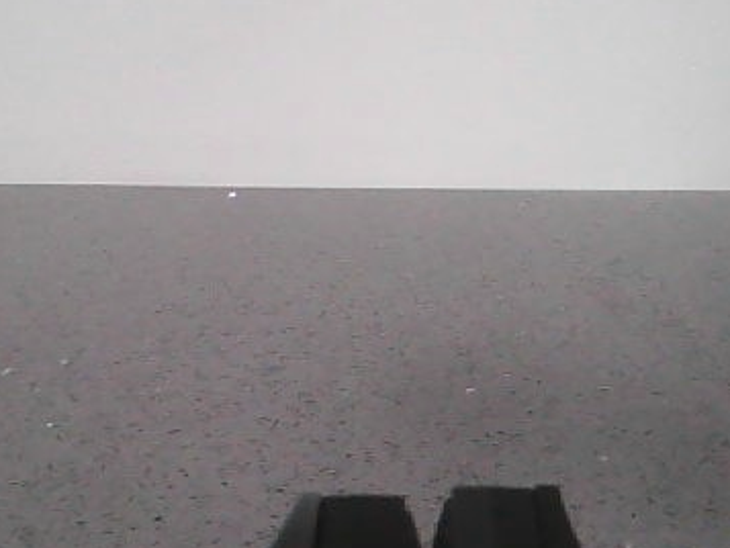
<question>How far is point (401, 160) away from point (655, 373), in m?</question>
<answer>about 0.288 m</answer>
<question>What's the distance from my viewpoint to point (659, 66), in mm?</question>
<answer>about 624 mm</answer>
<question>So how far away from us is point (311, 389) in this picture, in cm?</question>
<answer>about 40.2 cm</answer>
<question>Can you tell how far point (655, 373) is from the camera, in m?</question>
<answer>about 0.410 m</answer>
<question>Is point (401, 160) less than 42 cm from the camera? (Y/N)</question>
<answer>N</answer>
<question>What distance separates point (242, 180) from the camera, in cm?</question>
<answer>about 66.8 cm</answer>
